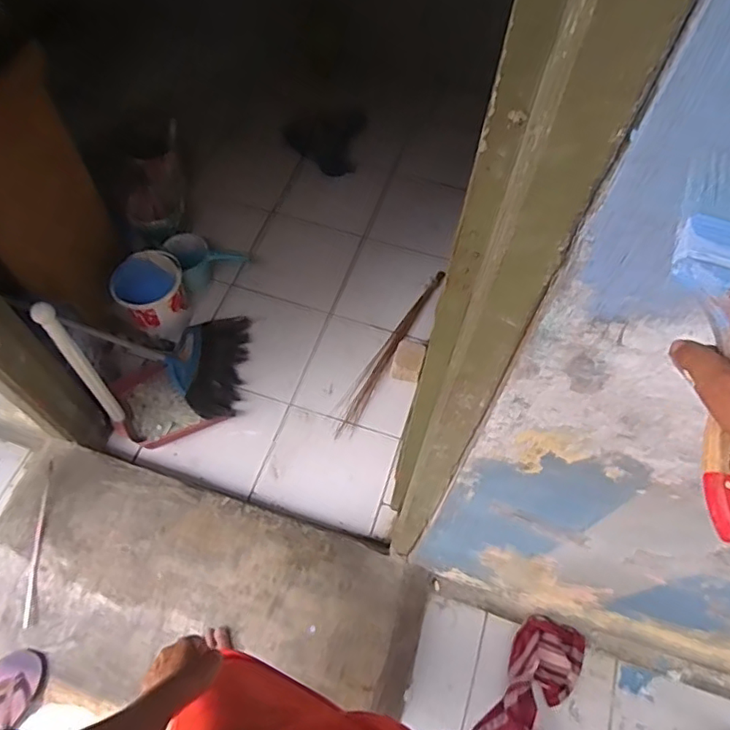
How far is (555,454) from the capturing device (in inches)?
25.91

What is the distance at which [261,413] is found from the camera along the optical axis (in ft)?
5.318

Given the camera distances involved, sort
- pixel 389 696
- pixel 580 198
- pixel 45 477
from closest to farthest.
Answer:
pixel 580 198 → pixel 389 696 → pixel 45 477

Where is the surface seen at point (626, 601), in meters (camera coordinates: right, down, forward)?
(0.481, 0.434, 1.065)

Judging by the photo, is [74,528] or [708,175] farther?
[74,528]

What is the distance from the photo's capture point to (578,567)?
0.983 metres

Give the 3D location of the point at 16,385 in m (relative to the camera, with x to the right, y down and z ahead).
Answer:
(-0.697, 0.042, 1.158)

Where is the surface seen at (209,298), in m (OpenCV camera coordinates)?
(-0.481, -0.207, 1.794)

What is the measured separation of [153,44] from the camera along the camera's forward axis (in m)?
1.824

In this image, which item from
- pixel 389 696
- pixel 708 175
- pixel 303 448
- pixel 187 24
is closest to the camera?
pixel 708 175

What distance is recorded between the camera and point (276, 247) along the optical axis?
6.373ft

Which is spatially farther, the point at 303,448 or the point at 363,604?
the point at 303,448

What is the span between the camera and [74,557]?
1.297 meters

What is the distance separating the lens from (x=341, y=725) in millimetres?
508

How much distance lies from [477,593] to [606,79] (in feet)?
4.183

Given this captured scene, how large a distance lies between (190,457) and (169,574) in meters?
0.353

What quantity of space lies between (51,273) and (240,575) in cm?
85.4

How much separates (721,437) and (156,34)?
2084mm

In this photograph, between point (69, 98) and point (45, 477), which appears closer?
point (45, 477)

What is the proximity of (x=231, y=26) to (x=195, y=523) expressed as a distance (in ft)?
5.409

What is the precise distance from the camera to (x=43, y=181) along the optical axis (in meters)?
1.306

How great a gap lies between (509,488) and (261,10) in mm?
1957

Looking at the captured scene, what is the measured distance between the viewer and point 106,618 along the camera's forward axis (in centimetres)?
124.9
